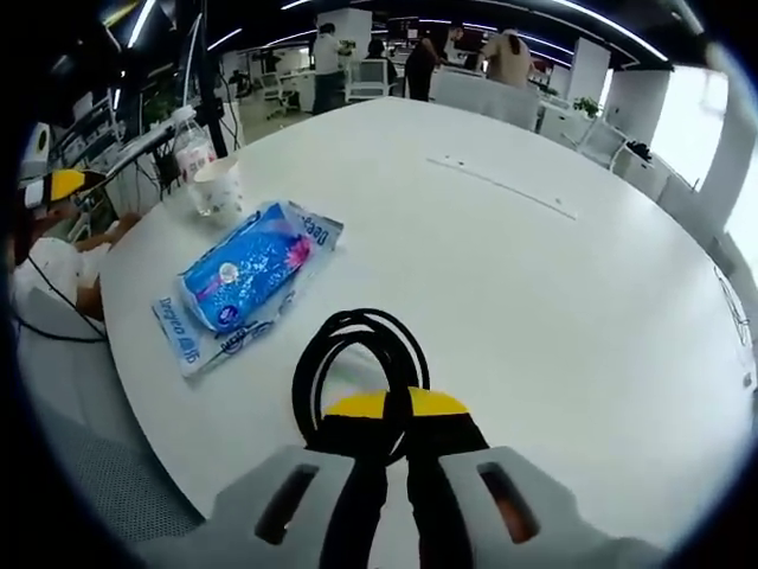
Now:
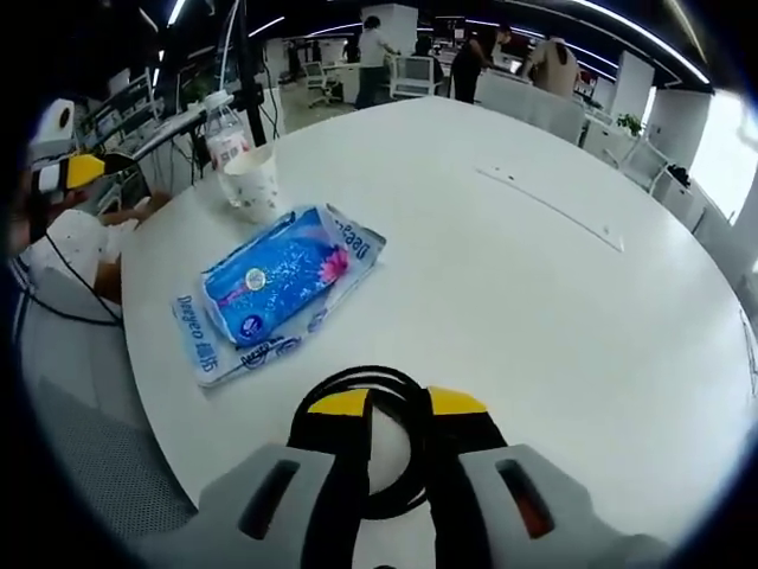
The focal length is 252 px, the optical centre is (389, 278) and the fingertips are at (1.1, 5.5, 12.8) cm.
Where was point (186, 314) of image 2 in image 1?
[167, 313]
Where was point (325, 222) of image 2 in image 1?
[287, 215]
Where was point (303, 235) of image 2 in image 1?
[269, 229]
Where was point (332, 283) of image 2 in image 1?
[297, 269]
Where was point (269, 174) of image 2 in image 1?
[234, 179]
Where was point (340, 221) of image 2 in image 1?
[301, 215]
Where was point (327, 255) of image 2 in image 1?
[291, 245]
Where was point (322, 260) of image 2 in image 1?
[287, 249]
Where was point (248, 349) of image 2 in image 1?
[226, 335]
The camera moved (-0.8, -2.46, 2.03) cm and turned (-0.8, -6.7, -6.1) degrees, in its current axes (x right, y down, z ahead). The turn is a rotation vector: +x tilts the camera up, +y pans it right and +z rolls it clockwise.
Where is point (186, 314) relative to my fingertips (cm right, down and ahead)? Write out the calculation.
In image 1: (167, 313)
Lens distortion: too large to triangulate
Estimated depth ≈ 17.8 cm
Right of the camera ≈ -19.2 cm
Down from the camera ≈ 3.4 cm
Offset = (right, down, depth) - fingertips = (-19.2, 3.4, 17.8) - (1.1, 5.5, 12.8) = (-20.3, -2.1, 5.0) cm
Between the fingers? no
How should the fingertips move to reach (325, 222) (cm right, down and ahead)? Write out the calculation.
In image 1: (287, 215)
Lens distortion: too large to triangulate
Estimated depth ≈ 22.8 cm
Right of the camera ≈ -6.1 cm
Down from the camera ≈ -5.3 cm
Offset = (right, down, depth) - fingertips = (-6.1, -5.3, 22.8) - (1.1, 5.5, 12.8) = (-7.2, -10.8, 10.0) cm
Between the fingers? no
